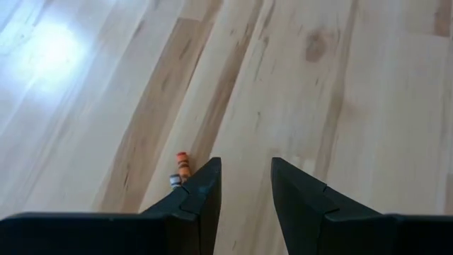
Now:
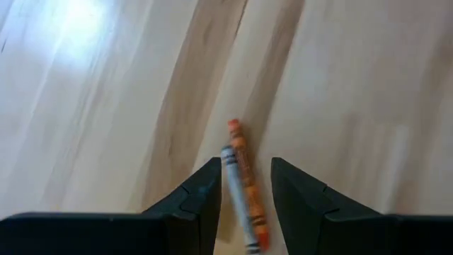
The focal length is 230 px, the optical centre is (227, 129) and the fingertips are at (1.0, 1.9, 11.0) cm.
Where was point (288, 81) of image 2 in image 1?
[227, 122]
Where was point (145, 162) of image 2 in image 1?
[103, 186]
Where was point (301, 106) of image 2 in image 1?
[236, 143]
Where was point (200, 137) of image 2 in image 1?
[152, 168]
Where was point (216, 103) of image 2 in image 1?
[168, 139]
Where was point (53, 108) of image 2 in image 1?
[19, 136]
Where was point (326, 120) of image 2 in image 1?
[254, 154]
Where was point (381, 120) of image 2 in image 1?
[293, 153]
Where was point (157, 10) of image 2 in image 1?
[125, 61]
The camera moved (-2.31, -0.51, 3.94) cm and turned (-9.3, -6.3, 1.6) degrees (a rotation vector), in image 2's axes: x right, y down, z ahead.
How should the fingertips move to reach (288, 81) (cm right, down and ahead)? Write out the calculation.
In image 1: (227, 122)
Lens distortion: small
Corrected for the turn = (227, 122) rotated by (9.3, 6.3, -1.6) degrees = (252, 84)
Disparity in x = 252 - 288 = -36 px
Pixels from centre = 252 - 227 = 25 px
Depth = (focal length * move right - pixels from centre * move ahead) / disparity = (230 * (-2.31) - 25 * 3.94) / (-36) = (-531.3 - 98.5) / (-36) = -629.8 / (-36) = 17.5 cm
Right of the camera = (x - centre x) * depth / focal length = (288 - 227) * 17.5 / 230 = 4.6 cm
Down from the camera = (y - centre y) * depth / focal length = (81 - 129) * 17.5 / 230 = -3.7 cm
Offset = (right, down, depth) - fingertips = (4.6, -3.7, 17.5) - (1.0, 1.9, 11.0) = (3.6, -5.6, 6.5) cm
Is that point where the fingertips would close? no
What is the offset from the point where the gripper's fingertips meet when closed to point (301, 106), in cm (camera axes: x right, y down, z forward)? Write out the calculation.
In image 1: (236, 143)
Lens distortion: small
Corrected for the turn = (236, 143) rotated by (9.3, 6.3, -1.6) degrees = (262, 105)
Disparity in x = 262 - 301 = -39 px
Pixels from centre = 262 - 227 = 35 px
Depth = (focal length * move right - pixels from centre * move ahead) / disparity = (230 * (-2.31) - 35 * 3.94) / (-39) = (-531.3 - 137.9) / (-39) = -669.2 / (-39) = 17.2 cm
Right of the camera = (x - centre x) * depth / focal length = (301 - 227) * 17.2 / 230 = 5.5 cm
Down from the camera = (y - centre y) * depth / focal length = (106 - 129) * 17.2 / 230 = -1.7 cm
Offset = (right, down, depth) - fingertips = (5.5, -1.7, 17.2) - (1.0, 1.9, 11.0) = (4.5, -3.6, 6.2) cm
Is that point where the fingertips would close? no
